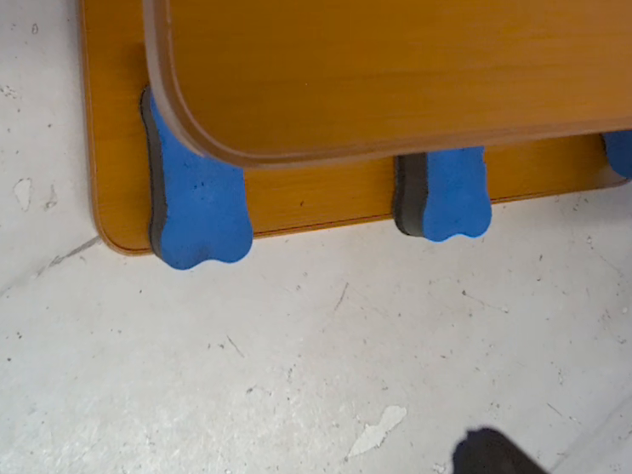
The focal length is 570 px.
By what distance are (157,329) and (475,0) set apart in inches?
7.07

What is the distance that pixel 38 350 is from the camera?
22.1 cm

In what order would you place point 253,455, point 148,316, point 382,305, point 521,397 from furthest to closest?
point 521,397, point 382,305, point 253,455, point 148,316

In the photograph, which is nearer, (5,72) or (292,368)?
(5,72)

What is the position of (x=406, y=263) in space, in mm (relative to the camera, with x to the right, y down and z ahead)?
(40, 10, 297)

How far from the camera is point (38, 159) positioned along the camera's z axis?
0.690 feet

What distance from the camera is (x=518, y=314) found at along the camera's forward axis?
33.3cm

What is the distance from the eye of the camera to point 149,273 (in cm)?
23.9

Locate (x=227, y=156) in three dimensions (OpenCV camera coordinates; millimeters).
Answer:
(-16, -13, 98)

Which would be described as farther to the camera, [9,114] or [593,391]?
[593,391]

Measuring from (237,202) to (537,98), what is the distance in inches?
4.68

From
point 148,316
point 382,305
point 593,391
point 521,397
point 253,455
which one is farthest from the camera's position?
point 593,391

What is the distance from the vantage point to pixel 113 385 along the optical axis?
23.8 cm

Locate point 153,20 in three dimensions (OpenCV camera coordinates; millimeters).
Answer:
(-28, -34, 90)

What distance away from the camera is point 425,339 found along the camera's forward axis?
30.7cm

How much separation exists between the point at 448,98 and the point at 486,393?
0.783 ft

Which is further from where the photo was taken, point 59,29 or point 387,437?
point 387,437

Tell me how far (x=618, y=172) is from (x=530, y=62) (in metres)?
0.245

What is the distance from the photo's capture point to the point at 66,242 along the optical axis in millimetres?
220

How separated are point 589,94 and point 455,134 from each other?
0.035m

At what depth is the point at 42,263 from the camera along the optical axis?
0.217 metres

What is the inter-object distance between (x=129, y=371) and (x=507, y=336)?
0.639 ft

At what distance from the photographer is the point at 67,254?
0.221 metres
